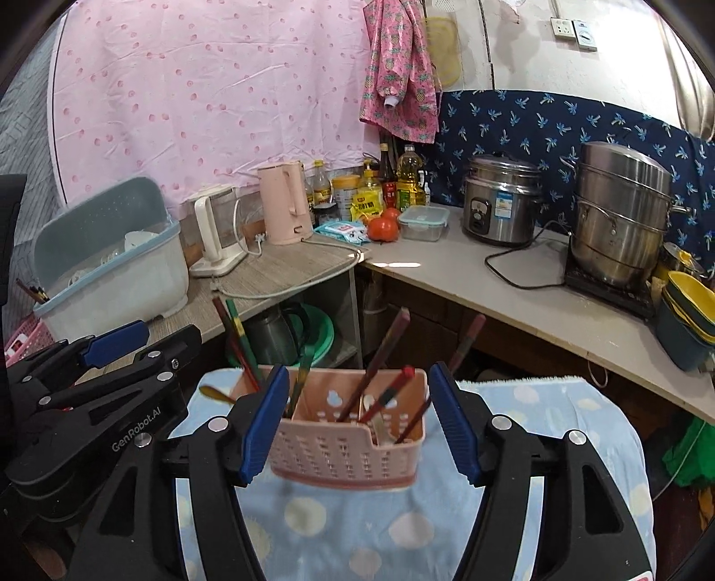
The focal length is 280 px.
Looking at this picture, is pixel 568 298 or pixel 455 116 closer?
pixel 568 298

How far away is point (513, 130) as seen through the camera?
0.738 meters

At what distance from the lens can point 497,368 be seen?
35.40 inches

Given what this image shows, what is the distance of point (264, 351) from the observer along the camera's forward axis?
76.2 centimetres

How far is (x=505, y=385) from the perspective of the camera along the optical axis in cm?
37.7

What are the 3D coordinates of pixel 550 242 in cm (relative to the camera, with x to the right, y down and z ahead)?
(67.3, -20.7, 79.3)

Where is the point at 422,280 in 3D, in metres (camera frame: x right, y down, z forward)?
(0.143, -0.045, 0.622)

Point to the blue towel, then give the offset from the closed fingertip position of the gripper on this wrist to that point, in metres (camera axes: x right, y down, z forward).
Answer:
[401,528], offset (0.045, 0.212, 0.096)

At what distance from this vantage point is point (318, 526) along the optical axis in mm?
234

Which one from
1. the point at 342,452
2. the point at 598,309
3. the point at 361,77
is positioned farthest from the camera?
the point at 361,77

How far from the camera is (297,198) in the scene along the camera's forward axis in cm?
71.8

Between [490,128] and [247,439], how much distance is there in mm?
1124

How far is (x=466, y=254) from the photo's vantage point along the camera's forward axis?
0.722 meters

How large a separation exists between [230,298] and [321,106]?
0.797m

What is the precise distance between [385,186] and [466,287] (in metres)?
0.555

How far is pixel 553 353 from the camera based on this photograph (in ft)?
1.649

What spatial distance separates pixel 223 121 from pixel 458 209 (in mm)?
981

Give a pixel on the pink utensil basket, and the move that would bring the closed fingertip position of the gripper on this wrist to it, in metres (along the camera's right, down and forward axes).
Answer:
(346, 436), offset (-0.012, 0.078, 0.086)

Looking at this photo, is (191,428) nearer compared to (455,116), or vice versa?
(191,428)
